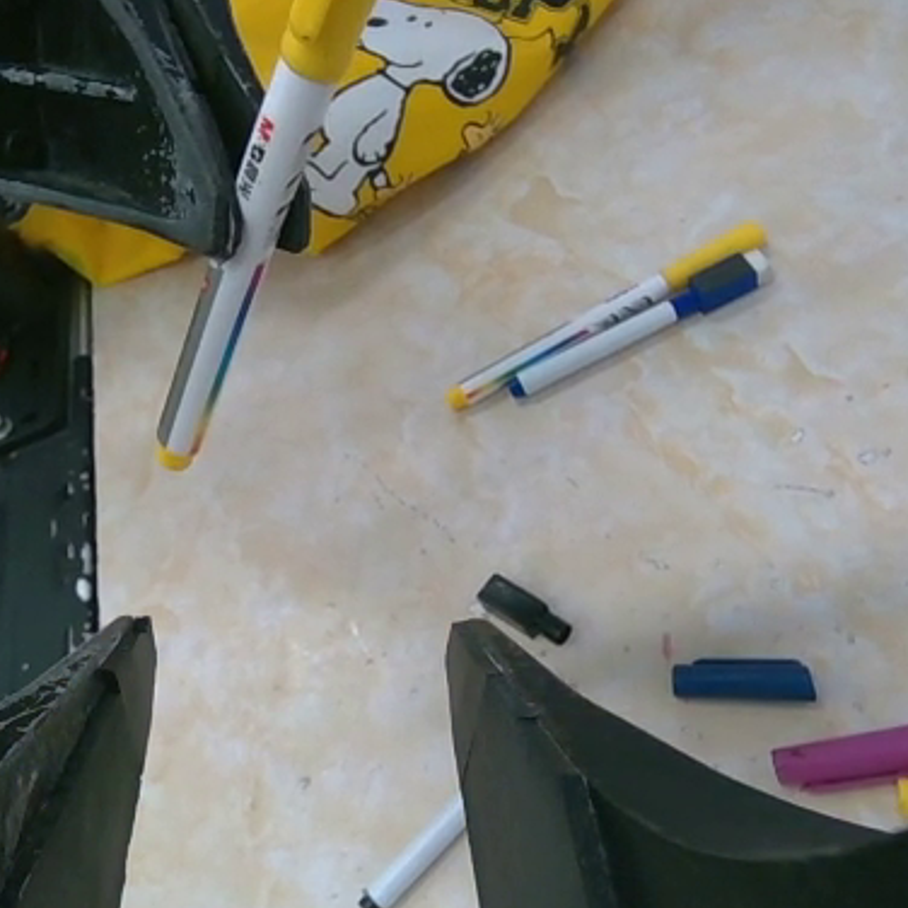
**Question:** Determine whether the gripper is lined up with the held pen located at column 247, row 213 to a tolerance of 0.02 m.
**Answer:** no

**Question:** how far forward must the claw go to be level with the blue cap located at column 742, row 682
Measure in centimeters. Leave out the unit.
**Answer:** 6.7

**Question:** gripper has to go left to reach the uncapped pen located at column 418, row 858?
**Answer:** no

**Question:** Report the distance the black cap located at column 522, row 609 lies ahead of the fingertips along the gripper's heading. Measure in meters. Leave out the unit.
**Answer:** 0.106

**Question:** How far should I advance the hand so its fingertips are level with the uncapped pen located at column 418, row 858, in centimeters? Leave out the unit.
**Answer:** 3.1

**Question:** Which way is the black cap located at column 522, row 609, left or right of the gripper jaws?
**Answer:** right

